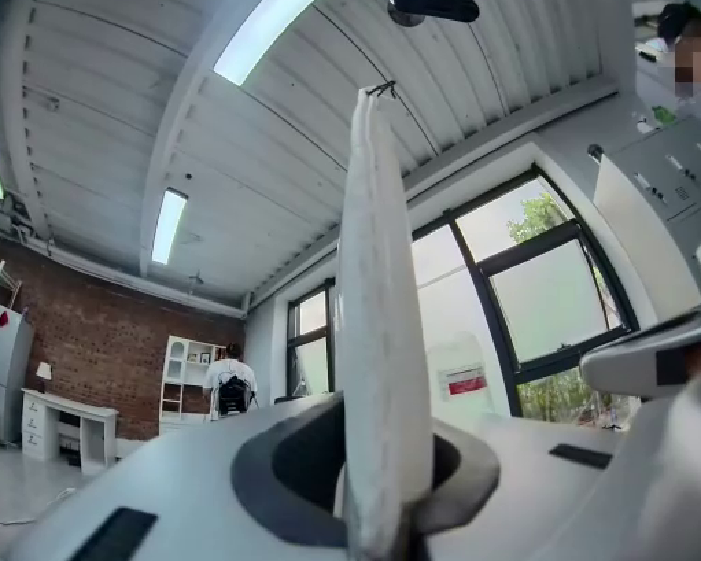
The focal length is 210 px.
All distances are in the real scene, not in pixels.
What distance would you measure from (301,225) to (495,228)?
199.5 centimetres

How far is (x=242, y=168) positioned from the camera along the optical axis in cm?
159.1

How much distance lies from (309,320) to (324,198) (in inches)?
72.98

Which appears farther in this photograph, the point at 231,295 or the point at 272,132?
the point at 231,295

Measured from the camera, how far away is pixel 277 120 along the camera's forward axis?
1.287 meters

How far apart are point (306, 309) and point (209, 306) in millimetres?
1703

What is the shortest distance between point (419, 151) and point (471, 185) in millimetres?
549

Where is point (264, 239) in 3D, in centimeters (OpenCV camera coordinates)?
(-108.0, -51.7, 245.2)

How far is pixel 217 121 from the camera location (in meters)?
1.193

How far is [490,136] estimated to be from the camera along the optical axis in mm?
1293

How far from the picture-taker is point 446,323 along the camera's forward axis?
63.59 inches

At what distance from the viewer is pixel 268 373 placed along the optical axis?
8.793 feet

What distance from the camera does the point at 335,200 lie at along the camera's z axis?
2.048 m

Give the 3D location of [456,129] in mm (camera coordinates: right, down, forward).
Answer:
(882, -1282, 1398)

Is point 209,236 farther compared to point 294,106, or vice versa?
point 209,236

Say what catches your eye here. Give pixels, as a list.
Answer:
- cushion [382,335]

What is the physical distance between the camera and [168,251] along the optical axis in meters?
1.858

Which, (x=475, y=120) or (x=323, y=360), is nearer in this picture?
(x=475, y=120)
